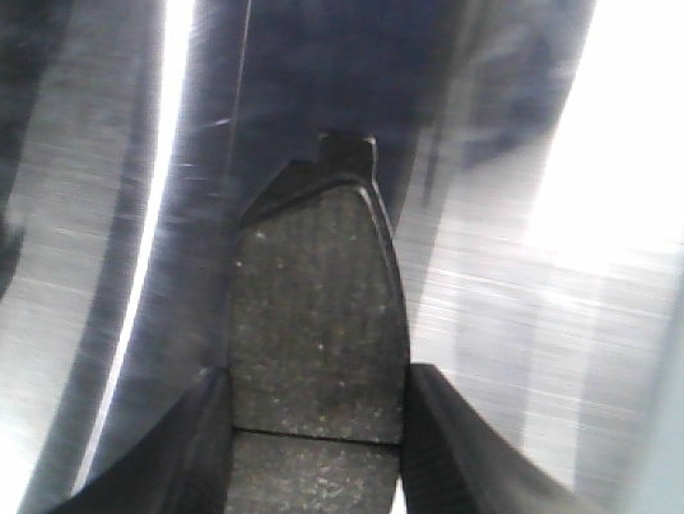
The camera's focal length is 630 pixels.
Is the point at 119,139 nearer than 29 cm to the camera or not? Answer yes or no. yes
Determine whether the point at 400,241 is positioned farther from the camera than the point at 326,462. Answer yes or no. yes
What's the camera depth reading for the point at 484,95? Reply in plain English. Roughly 20.0 cm.
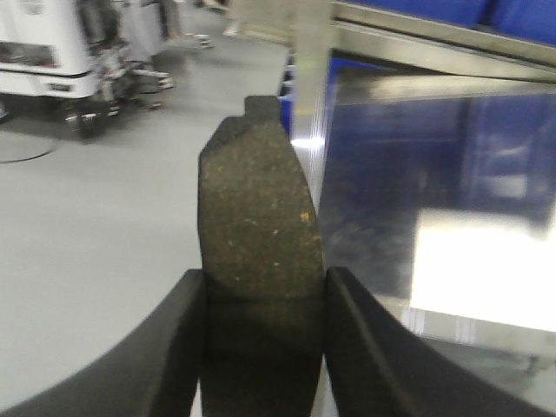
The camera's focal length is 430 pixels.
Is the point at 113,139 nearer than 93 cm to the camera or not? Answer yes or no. no
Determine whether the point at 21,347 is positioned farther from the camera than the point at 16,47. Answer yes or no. no
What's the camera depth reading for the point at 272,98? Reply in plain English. Roughly 14.6 cm.
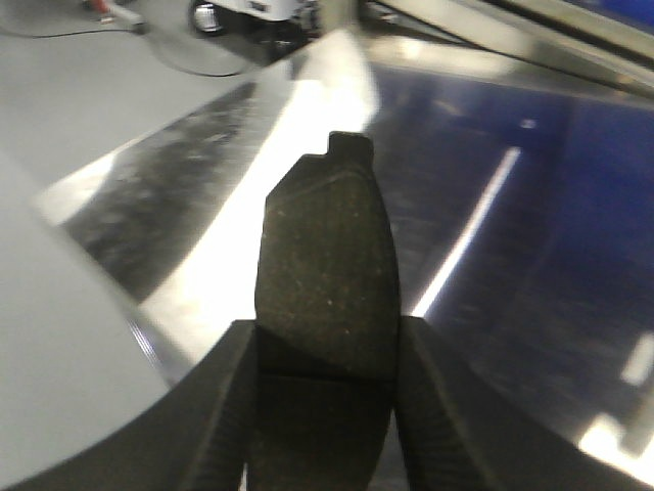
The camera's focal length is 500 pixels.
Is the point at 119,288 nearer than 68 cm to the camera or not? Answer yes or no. yes
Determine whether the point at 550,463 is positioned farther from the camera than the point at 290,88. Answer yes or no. no
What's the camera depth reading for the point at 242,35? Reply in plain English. Roughly 235.1 cm.
